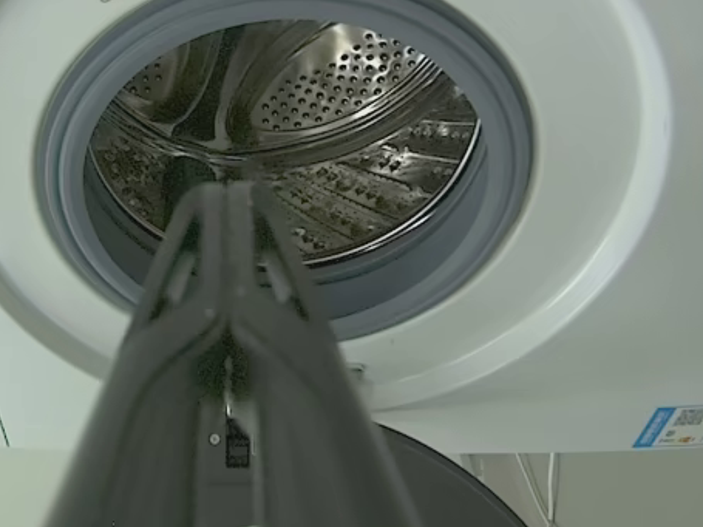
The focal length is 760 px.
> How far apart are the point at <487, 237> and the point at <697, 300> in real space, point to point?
17.8 cm
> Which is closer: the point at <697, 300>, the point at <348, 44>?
the point at <697, 300>
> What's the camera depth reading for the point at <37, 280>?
57.0 cm
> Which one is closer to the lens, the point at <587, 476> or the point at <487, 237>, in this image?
the point at <487, 237>
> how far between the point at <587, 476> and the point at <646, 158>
83.3 cm
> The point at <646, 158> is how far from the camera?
54.4 cm
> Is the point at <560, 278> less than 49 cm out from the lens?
no
